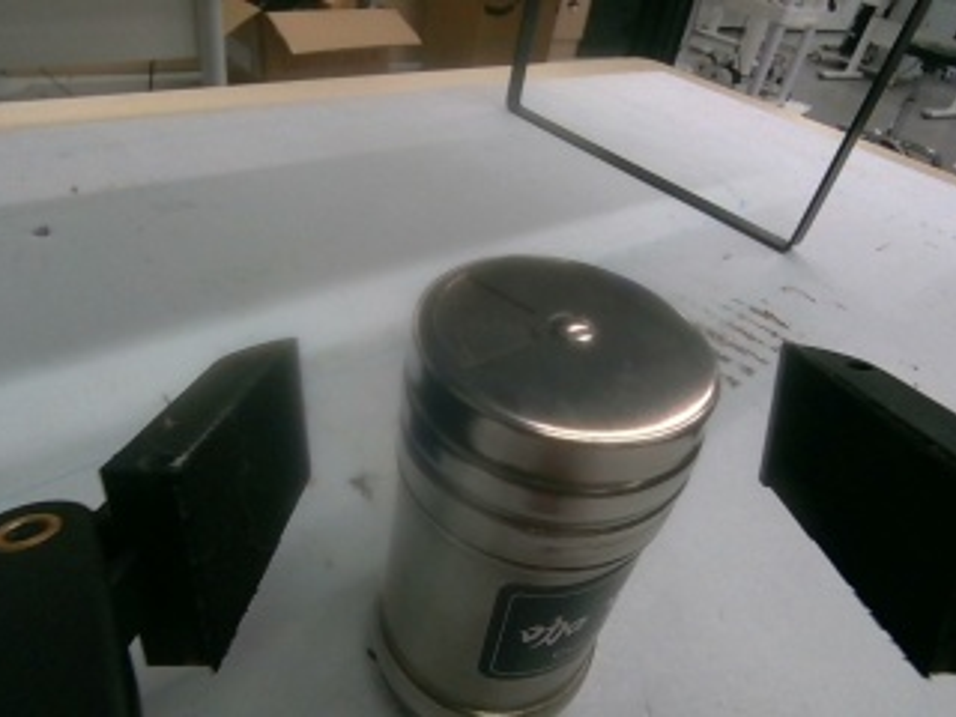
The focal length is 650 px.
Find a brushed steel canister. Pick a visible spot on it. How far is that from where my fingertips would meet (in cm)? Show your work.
Where the fingertips would meet: at (532, 396), depth ~ 11.2 cm
Brushed steel canister: at (563, 371), depth ~ 7.6 cm
Forward = object depth - fingertip depth = 7.6 - 11.2 = -3.6 cm
Right of the fingertips ~ 0.0 cm
Down from the fingertips ~ -0.5 cm
Total distance = sqrt(forward**2 + right**2 + down**2) = sqrt((-3.6)**2 + 0.0**2 + (-0.5)**2) = 3.6 cm
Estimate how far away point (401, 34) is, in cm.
214.5
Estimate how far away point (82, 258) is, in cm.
21.1
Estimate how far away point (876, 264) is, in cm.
31.6
